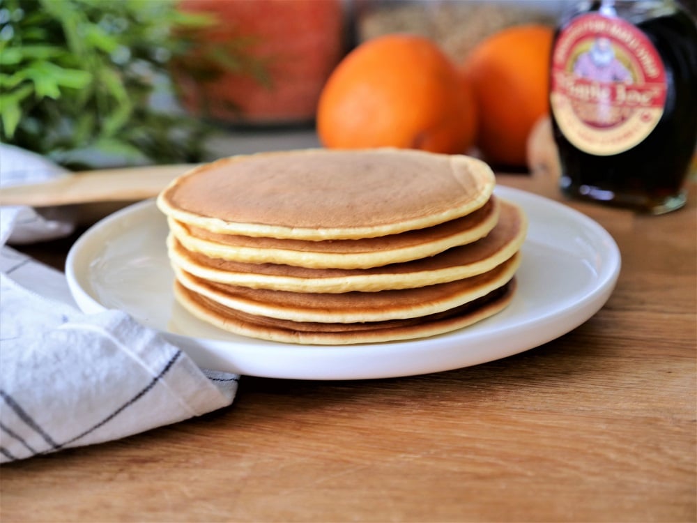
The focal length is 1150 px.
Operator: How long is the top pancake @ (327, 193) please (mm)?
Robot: Roughly 129 millimeters
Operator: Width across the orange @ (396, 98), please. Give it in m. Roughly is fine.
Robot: Roughly 0.09 meters
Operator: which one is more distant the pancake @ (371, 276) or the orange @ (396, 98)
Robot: The orange
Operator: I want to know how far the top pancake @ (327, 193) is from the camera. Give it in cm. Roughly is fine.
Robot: Roughly 44 centimeters
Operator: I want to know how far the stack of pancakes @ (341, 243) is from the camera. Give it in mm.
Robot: Roughly 413 millimeters
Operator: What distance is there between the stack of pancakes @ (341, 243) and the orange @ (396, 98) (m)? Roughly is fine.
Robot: Roughly 0.28 meters
